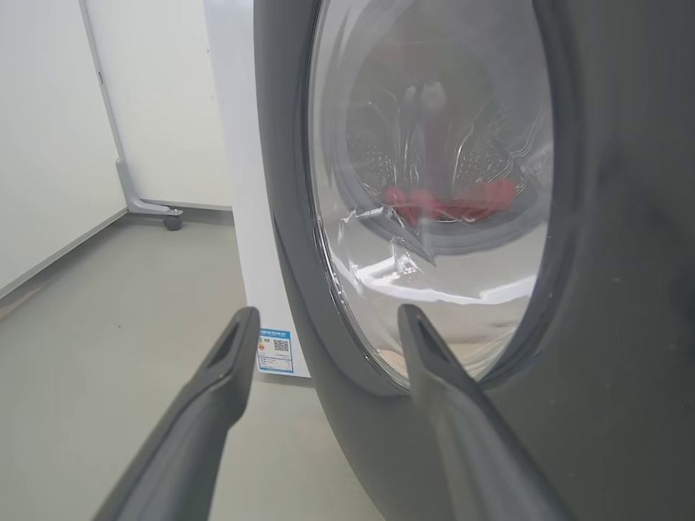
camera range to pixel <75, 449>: 42.5 cm
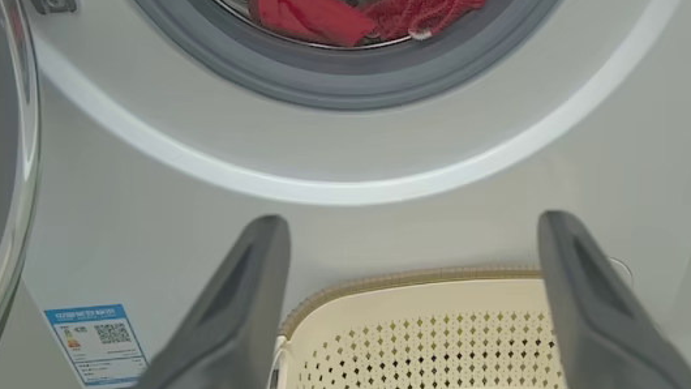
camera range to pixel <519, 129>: 48.7 cm
